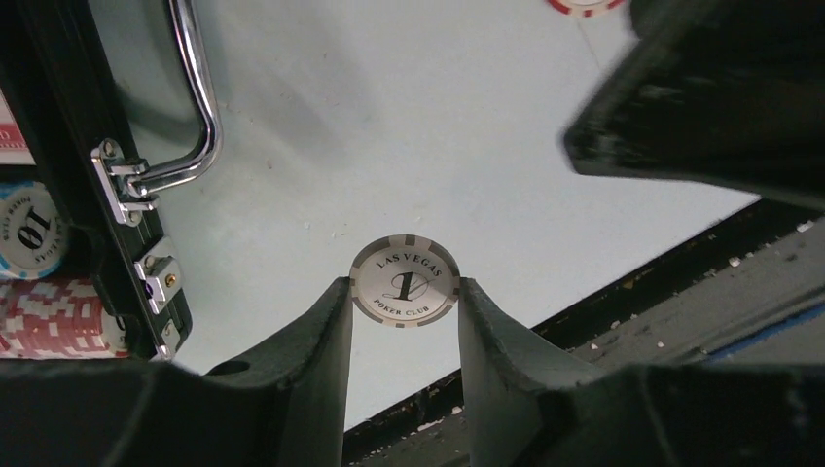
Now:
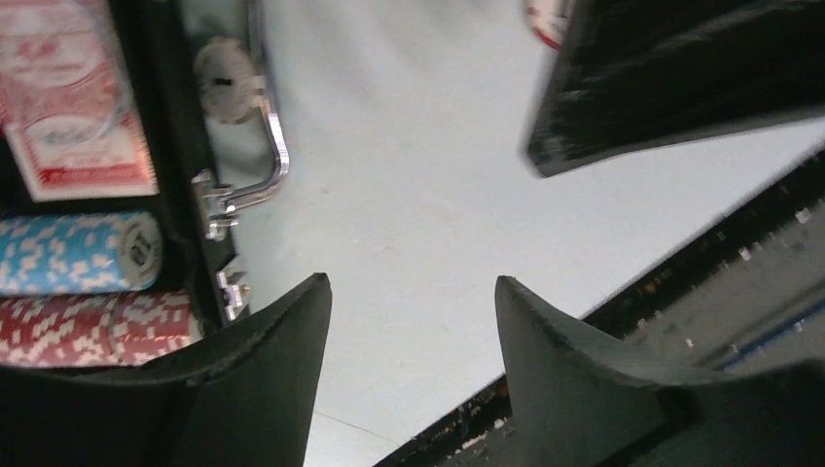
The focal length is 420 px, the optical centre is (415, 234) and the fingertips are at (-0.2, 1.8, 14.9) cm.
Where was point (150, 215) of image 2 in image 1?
[43, 187]
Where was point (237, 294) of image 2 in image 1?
[161, 286]
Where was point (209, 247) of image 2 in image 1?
[121, 233]
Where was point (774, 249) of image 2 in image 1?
[766, 258]
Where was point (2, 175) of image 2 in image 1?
out of view
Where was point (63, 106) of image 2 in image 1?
out of view
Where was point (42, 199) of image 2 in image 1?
out of view
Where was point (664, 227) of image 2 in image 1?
[655, 227]
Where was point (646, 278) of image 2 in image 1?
[628, 277]
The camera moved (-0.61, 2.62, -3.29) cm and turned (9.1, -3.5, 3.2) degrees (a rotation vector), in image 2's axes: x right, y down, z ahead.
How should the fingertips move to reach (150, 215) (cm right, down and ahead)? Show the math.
In image 1: (43, 187)
Lens distortion: small
Without the rotation = (43, 187) rotated by (-9.1, 3.5, -3.2) degrees = (87, 274)
Disparity in x = 87 - 150 = -63 px
Pixels from centre = 87 - 415 = -328 px
Depth = (focal length · move right - pixels from centre · move ahead) / disparity = (420 · (-0.61) - (-328) · (-3.29)) / (-63) = (-256.2 - 1079.12) / (-63) = -1335.32 / (-63) = 21.2 cm
Right of the camera ≈ -13.5 cm
Down from the camera ≈ -1.0 cm
From the fingertips = (right, down, depth) - fingertips = (-13.5, -1.0, 21.2) - (-0.2, 1.8, 14.9) = (-13.3, -2.8, 6.3) cm
Would the fingertips close on that exact spot? no
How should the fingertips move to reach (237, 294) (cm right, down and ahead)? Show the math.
In image 1: (161, 286)
Lens distortion: small
Without the rotation = (161, 286) rotated by (-9.1, 3.5, -3.2) degrees = (192, 366)
Disparity in y = 366 - 294 = 72 px
Pixels from centre = 366 - 234 = 132 px
Depth = (focal length · move down - pixels from centre · move ahead) / disparity = (420 · 2.62 - 132 · (-3.29)) / 72 = (1100.4 - (-434.28)) / 72 = 1534.68 / 72 = 21.3 cm
Right of the camera = (x - centre x) · depth / focal length = (237 - 415) · 21.3 / 420 = -9.0 cm
Down from the camera = (y - centre y) · depth / focal length = (294 - 234) · 21.3 / 420 = 3.0 cm
From the fingertips = (right, down, depth) - fingertips = (-9.0, 3.0, 21.3) - (-0.2, 1.8, 14.9) = (-8.8, 1.2, 6.4) cm
Would the fingertips close on that exact spot? no
